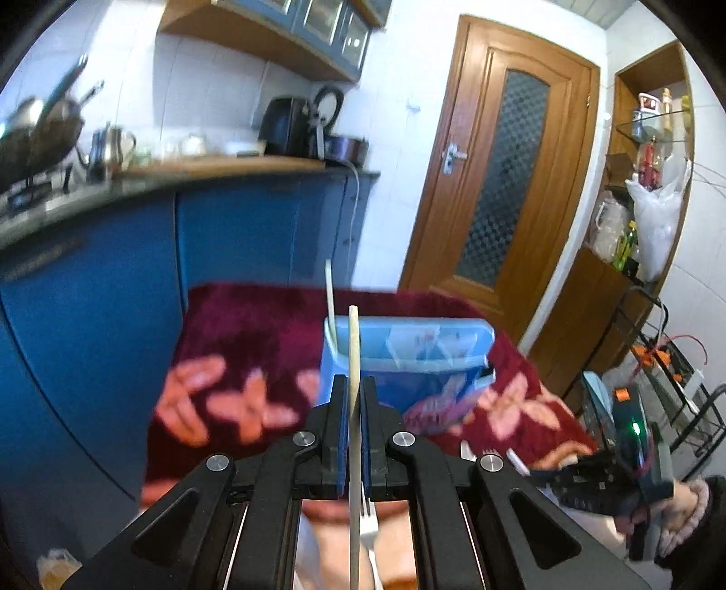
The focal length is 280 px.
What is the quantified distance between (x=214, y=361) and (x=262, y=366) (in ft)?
0.207

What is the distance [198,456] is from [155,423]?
0.075 m

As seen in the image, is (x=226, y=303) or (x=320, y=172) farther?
(x=320, y=172)

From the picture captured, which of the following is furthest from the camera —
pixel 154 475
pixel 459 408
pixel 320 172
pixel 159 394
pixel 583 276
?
pixel 583 276

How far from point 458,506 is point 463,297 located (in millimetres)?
1636

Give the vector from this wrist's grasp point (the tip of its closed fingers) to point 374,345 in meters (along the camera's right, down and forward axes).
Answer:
(0.018, 0.000, 0.150)

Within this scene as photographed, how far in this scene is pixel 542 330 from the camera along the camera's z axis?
1.348 m

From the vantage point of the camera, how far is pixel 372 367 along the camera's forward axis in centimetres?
21.0

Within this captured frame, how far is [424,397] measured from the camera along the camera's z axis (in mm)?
240

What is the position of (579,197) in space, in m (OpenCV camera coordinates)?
(1.211, -0.616, 1.073)

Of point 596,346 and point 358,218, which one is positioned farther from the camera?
point 358,218

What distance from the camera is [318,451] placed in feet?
0.262

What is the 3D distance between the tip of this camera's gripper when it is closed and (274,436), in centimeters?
19.3

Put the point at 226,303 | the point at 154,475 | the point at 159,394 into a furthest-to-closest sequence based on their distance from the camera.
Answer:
the point at 159,394
the point at 226,303
the point at 154,475

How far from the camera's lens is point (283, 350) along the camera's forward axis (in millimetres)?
369

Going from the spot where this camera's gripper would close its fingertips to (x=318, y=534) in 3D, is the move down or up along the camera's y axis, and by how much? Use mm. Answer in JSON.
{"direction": "down", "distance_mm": 152}

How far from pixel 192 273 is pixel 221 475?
589 mm

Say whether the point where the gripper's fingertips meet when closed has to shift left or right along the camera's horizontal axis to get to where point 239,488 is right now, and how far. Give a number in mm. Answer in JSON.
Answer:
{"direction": "left", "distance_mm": 33}

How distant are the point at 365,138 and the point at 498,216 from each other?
33.62 inches

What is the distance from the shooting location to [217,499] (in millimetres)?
54

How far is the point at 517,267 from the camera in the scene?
1389mm

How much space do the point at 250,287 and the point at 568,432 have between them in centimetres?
59.4

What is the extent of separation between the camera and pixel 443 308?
568 mm

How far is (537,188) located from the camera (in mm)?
1159

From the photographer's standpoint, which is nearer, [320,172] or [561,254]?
[320,172]

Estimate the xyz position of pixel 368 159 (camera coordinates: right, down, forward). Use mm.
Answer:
(67, -853, 1420)

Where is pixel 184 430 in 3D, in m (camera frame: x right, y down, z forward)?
(-0.184, 0.129, 0.239)
